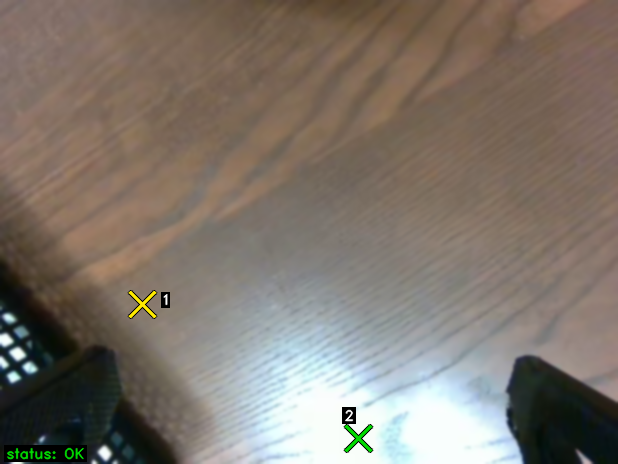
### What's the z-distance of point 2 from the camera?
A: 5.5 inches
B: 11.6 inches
B

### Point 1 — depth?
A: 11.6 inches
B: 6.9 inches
A

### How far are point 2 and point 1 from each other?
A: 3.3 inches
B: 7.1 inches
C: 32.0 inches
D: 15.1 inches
B

